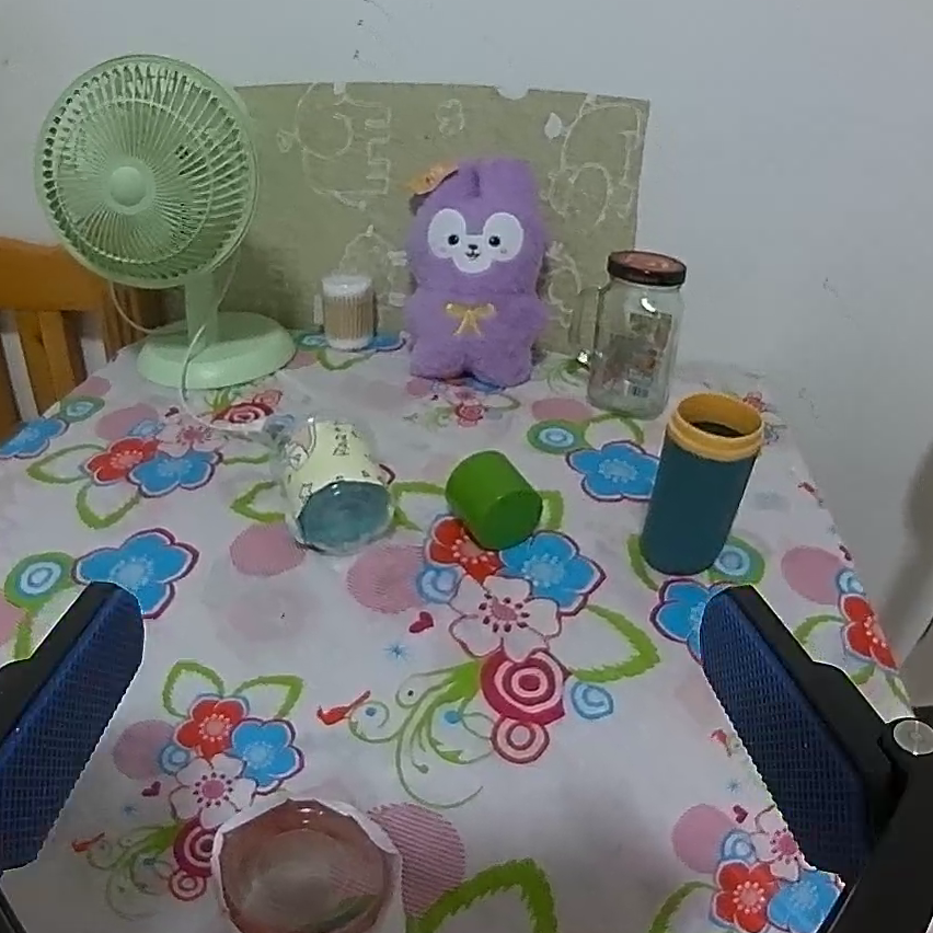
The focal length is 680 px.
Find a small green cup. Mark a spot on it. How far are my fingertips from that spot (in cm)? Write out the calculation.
Where the fingertips would meet: pixel (425, 583), depth ~ 12.9 cm
Small green cup: pixel (493, 497), depth ~ 41.6 cm
Ahead = object depth - fingertip depth = 41.6 - 12.9 = 28.7 cm
Right of the fingertips ~ 4.4 cm
Down from the fingertips ~ 2.6 cm
Total distance = sqrt(ahead**2 + right**2 + down**2) = sqrt(28.7**2 + 4.4**2 + 2.6**2) = 29.2 cm
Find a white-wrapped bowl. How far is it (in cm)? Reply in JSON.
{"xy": [312, 900], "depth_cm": 16.7}
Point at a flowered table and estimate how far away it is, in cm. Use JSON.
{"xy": [314, 690], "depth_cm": 32.9}
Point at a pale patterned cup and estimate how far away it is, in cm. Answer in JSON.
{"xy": [335, 485], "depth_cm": 40.3}
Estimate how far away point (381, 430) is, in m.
0.576
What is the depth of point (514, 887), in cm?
22.8
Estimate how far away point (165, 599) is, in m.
0.383
